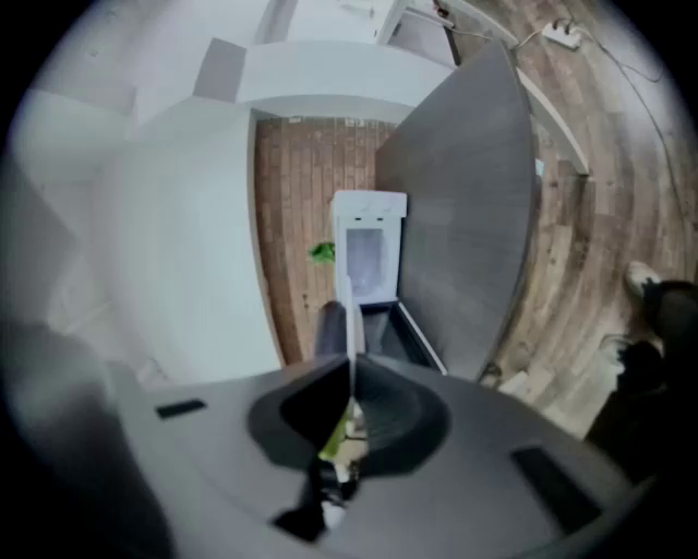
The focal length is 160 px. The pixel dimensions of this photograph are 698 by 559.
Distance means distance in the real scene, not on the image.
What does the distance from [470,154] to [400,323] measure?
54.6 cm

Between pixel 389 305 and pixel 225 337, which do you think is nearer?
pixel 389 305

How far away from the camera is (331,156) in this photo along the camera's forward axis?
783mm

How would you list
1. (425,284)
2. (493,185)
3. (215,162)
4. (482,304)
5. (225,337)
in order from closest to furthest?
1. (493,185)
2. (482,304)
3. (425,284)
4. (215,162)
5. (225,337)

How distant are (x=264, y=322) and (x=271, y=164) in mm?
905

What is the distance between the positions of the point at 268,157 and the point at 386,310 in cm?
99.4

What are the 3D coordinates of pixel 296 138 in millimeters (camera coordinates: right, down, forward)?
(-310, -762, 718)

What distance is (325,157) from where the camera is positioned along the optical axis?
78.1 cm

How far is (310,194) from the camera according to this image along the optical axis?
0.83 meters

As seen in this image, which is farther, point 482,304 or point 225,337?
point 225,337

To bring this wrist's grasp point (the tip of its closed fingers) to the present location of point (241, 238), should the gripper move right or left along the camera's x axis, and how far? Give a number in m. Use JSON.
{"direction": "left", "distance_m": 0.551}

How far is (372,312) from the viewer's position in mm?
625

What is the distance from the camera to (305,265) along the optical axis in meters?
0.96

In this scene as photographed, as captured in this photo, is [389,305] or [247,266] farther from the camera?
[247,266]

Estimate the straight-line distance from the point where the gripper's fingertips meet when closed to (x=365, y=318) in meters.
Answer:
0.52

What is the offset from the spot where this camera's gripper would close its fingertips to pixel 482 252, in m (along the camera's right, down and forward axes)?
(0.270, -0.102, 0.174)

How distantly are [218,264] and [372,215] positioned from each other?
82.9 cm

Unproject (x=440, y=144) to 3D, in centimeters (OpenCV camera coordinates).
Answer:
(23.2, -35.1, 33.5)

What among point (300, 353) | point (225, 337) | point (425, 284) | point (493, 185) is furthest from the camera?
point (300, 353)

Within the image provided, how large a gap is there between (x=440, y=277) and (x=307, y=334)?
985mm

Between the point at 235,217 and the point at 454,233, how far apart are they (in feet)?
2.99

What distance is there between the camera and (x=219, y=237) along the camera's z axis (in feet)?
2.29

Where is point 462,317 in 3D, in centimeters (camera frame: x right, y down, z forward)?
(26.1, 9.6, 34.1)

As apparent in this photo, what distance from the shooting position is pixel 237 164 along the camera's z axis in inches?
23.79

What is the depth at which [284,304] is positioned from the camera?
1014 millimetres

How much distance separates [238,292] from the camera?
806 millimetres

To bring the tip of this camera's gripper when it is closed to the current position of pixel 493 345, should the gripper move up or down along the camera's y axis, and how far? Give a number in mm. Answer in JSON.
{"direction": "down", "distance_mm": 85}
